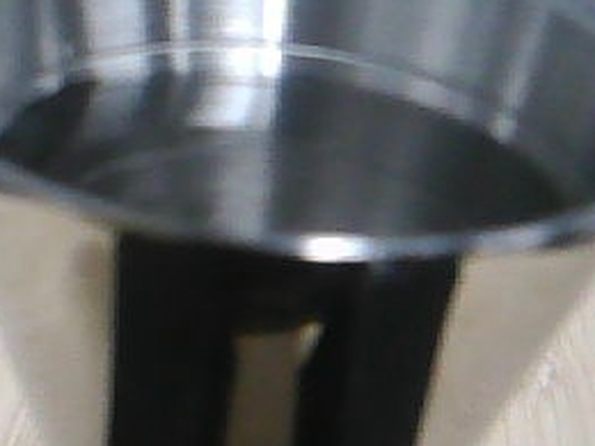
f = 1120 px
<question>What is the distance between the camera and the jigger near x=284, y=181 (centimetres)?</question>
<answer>Roughly 9.1 centimeters</answer>
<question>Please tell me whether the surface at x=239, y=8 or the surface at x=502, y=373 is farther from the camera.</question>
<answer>The surface at x=239, y=8</answer>
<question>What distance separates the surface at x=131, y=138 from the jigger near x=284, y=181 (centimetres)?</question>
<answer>Roughly 1.3 centimeters</answer>
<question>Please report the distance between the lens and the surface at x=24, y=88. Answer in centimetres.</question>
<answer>Roughly 8.3 centimeters</answer>
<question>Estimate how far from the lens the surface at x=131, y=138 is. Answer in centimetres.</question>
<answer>Roughly 8.8 centimeters</answer>
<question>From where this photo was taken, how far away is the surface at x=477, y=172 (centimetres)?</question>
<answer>Roughly 8.9 centimeters</answer>
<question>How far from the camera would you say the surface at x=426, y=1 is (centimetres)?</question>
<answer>Roughly 9.0 centimeters</answer>
